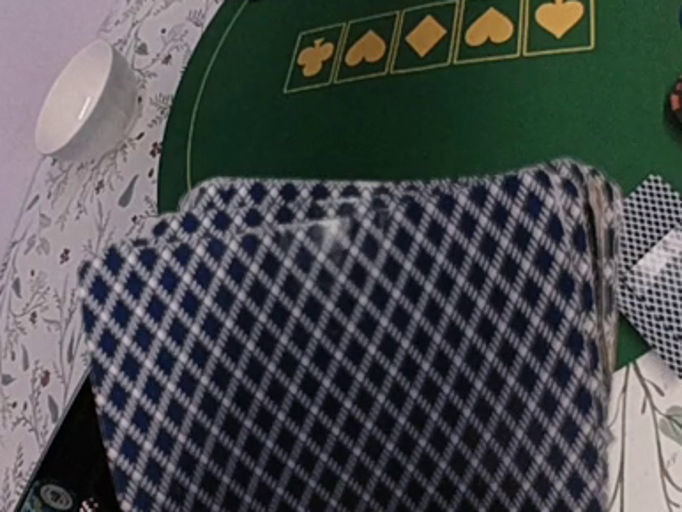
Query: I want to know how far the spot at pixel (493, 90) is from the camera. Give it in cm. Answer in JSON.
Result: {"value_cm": 33.0}
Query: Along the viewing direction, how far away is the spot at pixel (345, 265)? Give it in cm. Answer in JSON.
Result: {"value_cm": 6.4}
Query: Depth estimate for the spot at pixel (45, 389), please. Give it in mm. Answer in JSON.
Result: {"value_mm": 487}
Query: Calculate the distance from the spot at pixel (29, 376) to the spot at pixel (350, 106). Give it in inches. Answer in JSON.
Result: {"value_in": 15.2}
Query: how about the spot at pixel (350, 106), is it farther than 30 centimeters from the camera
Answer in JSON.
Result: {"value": true}
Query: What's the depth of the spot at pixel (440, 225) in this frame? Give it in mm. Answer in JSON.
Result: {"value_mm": 65}
